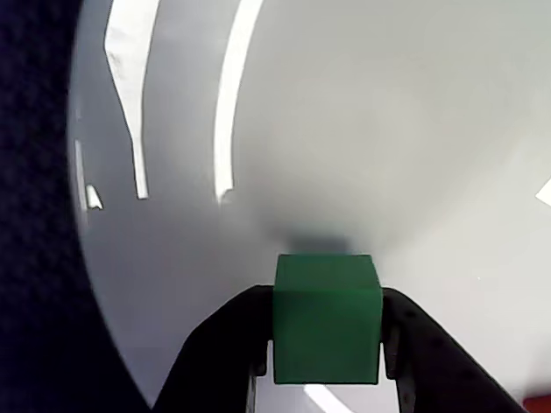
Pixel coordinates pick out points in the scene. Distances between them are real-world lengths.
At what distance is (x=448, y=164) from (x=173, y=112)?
0.222 feet

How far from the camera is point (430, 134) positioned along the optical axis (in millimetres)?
107

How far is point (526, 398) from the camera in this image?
115 mm

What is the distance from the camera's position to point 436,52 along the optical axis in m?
0.103

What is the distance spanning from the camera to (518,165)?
0.104 meters

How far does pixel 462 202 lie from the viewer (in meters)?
0.108

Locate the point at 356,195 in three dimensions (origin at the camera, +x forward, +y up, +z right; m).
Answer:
(0.111, 0.003, 0.019)

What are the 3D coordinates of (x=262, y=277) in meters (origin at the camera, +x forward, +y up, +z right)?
(0.119, -0.018, -0.003)

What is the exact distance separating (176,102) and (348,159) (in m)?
0.044

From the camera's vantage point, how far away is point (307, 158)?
112 millimetres

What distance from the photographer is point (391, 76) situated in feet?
0.347

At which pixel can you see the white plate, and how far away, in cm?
(389, 128), 10.8 cm

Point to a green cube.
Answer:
(327, 316)

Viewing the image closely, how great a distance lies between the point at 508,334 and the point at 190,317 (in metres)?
0.085

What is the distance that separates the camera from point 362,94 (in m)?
0.108
